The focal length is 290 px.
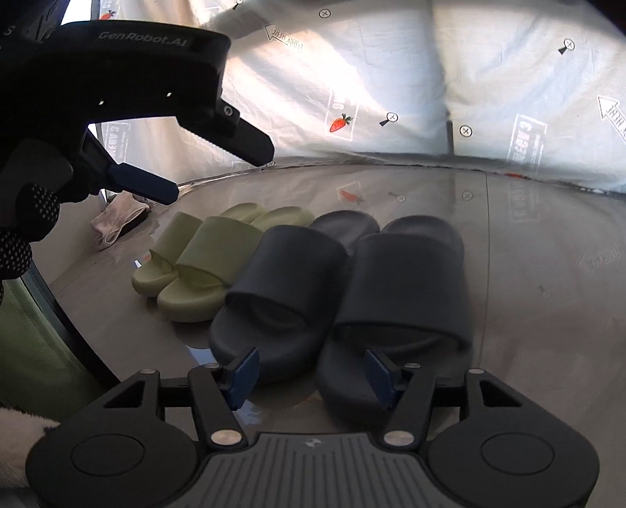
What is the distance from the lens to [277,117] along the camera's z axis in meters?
0.775

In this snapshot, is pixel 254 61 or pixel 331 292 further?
pixel 254 61

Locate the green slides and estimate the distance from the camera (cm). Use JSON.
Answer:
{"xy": [204, 266], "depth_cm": 31.4}

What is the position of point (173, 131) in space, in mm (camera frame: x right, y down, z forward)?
(-491, -550, 862)

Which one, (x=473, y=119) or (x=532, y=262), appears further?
(x=473, y=119)

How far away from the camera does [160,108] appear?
0.341ft

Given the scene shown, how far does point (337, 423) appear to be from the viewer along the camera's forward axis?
19.6cm

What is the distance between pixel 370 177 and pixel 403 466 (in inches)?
25.09

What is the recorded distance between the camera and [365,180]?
59.8cm

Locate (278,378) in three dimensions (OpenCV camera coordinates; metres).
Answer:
(-0.026, 0.075, 0.225)

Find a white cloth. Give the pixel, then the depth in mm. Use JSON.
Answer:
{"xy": [117, 223], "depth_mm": 711}

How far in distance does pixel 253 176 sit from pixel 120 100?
80.2cm

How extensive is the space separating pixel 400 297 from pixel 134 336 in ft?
1.053

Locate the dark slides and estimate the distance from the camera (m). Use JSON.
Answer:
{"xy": [352, 281], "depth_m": 0.224}

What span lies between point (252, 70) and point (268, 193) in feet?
1.430

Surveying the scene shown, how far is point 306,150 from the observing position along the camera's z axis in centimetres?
79.8

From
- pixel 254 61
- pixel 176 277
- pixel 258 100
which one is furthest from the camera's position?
pixel 258 100

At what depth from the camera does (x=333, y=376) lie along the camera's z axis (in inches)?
7.43

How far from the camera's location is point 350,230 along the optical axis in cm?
34.1

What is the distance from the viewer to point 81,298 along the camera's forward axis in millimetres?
455
